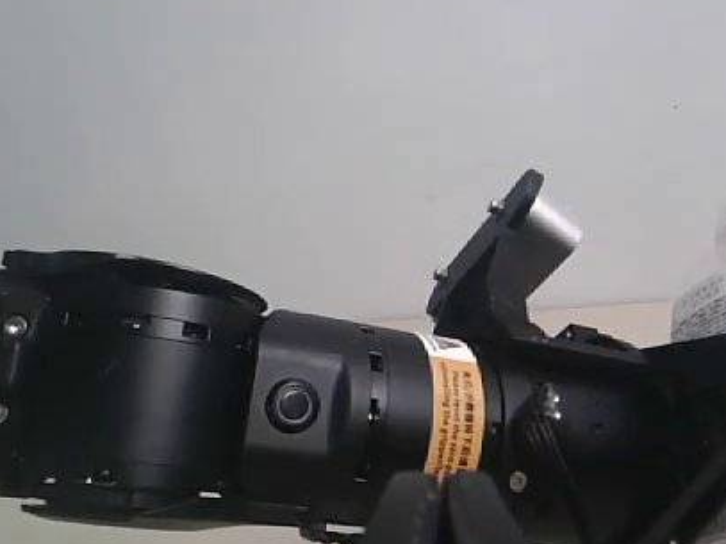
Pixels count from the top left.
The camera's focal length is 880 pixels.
Checking: how far is the point at (302, 466) from my camera right now?

approx. 223 millimetres

How much farther away does the point at (605, 238) sit than the point at (623, 461)?

approx. 499 millimetres

the point at (122, 503) vs the point at (405, 188), which is further away

the point at (405, 188)

How much distance separates the camera from the point at (414, 161)?

approx. 787 millimetres

Depth of the point at (591, 213) from the viewer?

approx. 732 millimetres

Measure the straight-line distance from the point at (414, 161) to the point at (623, 461).

approx. 570 millimetres

